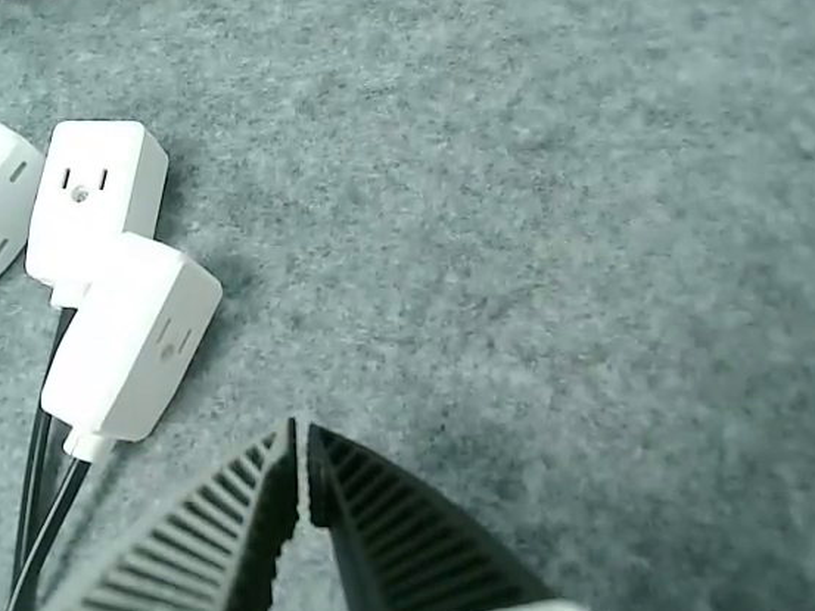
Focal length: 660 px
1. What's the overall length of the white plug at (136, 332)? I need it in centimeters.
5.7 centimetres.
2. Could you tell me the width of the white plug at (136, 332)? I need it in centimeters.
3.1 centimetres.
